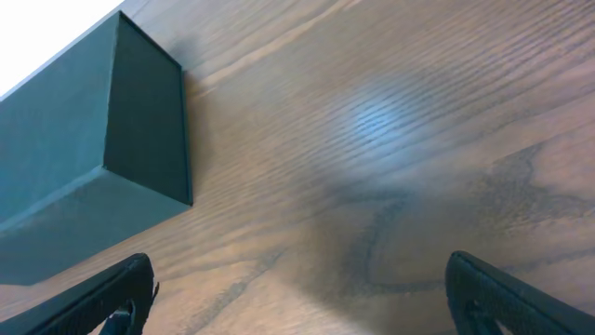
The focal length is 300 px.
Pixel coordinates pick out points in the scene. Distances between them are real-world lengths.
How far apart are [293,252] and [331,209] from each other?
0.037 m

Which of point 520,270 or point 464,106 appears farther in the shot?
point 464,106

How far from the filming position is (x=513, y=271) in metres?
0.141

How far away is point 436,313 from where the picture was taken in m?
0.148

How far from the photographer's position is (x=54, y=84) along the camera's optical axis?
26.9cm

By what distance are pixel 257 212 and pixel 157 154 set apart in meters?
0.093

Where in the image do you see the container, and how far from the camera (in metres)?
[84,159], 0.194 metres

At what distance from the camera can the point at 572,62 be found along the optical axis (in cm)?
16.7

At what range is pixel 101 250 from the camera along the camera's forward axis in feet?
0.890

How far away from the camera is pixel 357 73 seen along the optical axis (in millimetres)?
231

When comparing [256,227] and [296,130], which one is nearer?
[256,227]

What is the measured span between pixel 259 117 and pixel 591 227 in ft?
0.708

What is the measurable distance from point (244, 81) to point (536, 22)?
223 millimetres

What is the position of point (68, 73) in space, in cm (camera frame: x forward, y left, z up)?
(26.6, 20.2, 8.3)

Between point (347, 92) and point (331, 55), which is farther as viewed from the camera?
point (331, 55)

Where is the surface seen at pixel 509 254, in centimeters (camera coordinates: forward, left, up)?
(14.5, -10.4, -4.3)

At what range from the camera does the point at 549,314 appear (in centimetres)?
6.1

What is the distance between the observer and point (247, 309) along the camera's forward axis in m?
0.191
